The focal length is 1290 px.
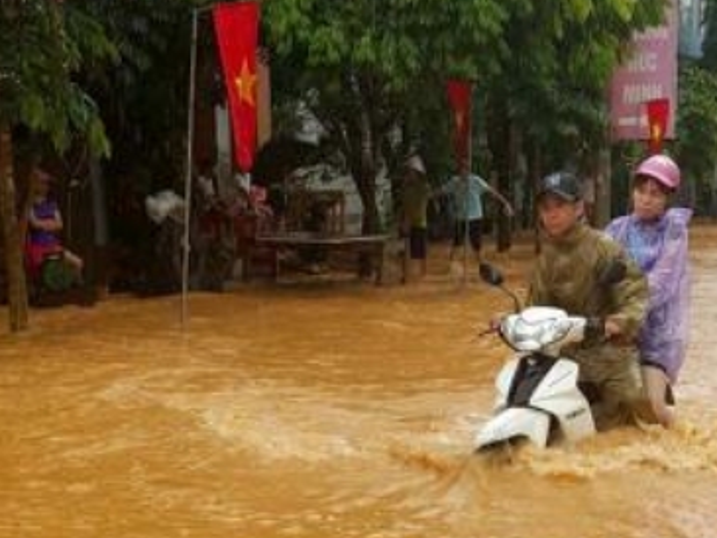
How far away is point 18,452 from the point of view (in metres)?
6.90

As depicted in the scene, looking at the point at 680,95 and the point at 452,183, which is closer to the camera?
the point at 452,183

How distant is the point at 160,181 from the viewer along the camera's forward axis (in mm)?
14954

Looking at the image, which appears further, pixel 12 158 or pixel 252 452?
pixel 12 158

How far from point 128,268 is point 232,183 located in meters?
2.39

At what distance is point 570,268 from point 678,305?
68 centimetres

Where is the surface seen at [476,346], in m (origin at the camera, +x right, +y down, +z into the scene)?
(0.98, 0.65, 10.77)

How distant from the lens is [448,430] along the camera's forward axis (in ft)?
24.2

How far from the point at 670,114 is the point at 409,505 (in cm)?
1579

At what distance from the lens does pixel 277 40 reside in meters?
14.3

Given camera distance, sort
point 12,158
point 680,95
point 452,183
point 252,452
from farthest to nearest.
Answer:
point 680,95, point 452,183, point 12,158, point 252,452

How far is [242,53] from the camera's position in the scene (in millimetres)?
11855

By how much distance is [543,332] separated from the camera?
564cm

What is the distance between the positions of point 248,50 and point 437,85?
4313 millimetres

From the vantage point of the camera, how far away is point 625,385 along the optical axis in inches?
241

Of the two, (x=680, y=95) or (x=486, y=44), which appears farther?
(x=680, y=95)

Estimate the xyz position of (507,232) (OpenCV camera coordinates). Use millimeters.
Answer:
(2344, -571, 20208)

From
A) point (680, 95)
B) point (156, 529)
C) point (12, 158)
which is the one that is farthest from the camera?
point (680, 95)

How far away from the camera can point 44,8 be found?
35.1 ft

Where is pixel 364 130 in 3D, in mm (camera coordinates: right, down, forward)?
(80, -1867, 17372)

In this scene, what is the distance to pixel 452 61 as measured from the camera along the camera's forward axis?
14.1 metres

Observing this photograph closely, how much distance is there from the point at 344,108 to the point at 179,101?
9.76 feet

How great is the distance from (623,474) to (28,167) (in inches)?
317
